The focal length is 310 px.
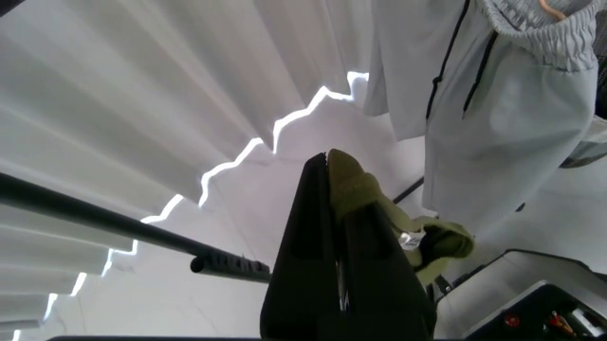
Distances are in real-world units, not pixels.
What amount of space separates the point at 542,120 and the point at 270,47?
3.101 feet

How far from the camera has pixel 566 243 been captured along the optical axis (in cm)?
95.0

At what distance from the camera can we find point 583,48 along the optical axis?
20.8cm

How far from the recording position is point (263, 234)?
125.2 centimetres

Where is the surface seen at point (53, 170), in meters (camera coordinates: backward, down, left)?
(-0.943, -0.005, 0.769)

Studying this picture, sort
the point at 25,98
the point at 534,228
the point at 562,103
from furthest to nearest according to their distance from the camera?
the point at 534,228 > the point at 25,98 > the point at 562,103

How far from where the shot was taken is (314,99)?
1.42m

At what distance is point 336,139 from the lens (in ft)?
4.38

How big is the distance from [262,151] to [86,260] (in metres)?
0.88

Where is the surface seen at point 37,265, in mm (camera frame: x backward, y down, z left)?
(-1144, 356, 995)

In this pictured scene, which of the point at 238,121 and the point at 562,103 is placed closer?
the point at 562,103

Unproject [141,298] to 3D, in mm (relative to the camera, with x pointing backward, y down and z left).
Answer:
(-1290, 540, 675)

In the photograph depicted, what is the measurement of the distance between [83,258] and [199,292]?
0.52 m

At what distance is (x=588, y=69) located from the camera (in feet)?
0.71

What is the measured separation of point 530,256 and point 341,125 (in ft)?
2.71

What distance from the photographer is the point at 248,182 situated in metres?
1.37

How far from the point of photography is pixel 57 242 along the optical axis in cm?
114.1

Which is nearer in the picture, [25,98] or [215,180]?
[25,98]

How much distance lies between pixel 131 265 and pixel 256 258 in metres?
0.61

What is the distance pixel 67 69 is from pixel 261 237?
832 mm

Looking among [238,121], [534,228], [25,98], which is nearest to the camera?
[25,98]

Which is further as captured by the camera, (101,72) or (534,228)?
(534,228)

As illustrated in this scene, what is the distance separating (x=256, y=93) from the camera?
47.14 inches
